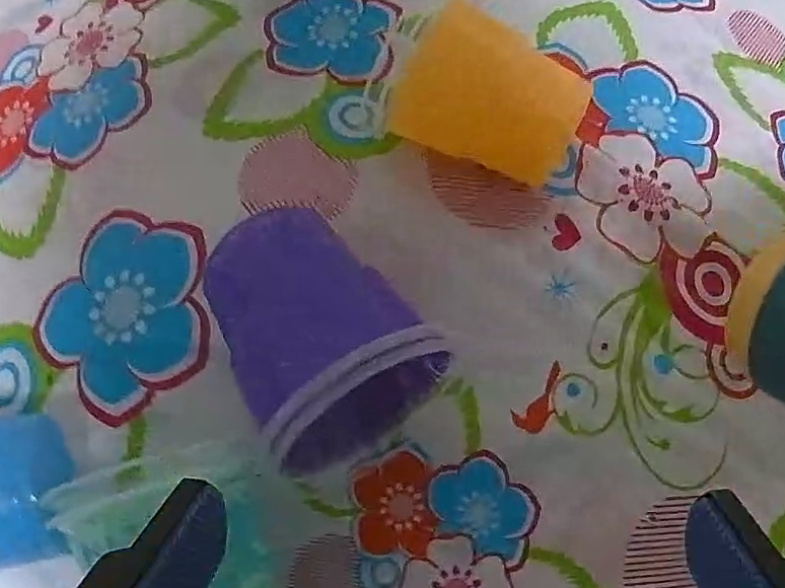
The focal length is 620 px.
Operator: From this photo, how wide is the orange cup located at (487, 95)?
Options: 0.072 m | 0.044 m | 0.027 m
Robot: 0.072 m
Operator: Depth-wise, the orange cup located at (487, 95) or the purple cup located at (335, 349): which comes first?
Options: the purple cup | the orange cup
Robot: the purple cup
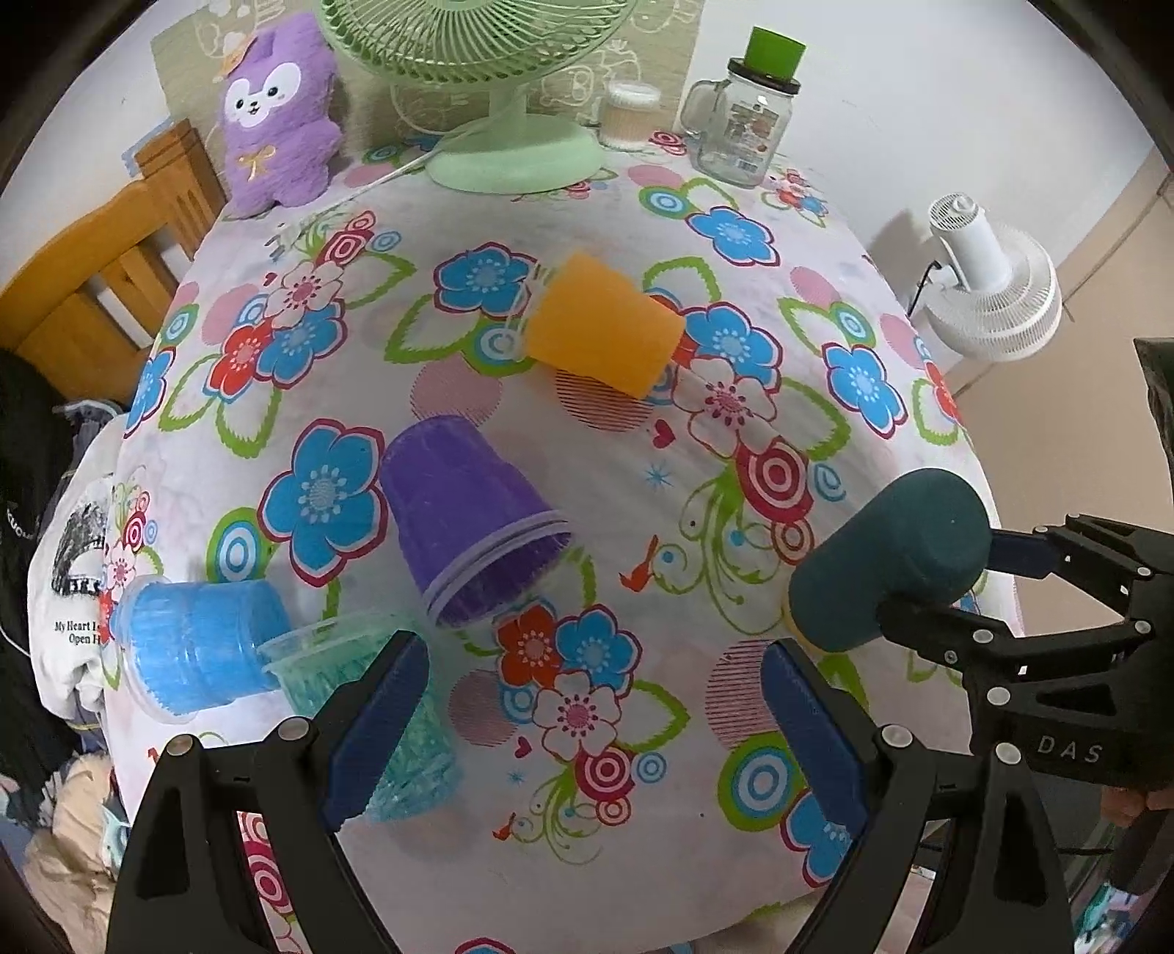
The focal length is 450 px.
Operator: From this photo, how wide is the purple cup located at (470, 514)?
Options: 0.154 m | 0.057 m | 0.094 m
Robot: 0.057 m
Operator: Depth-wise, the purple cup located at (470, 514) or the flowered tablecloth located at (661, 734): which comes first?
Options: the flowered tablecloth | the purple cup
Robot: the purple cup
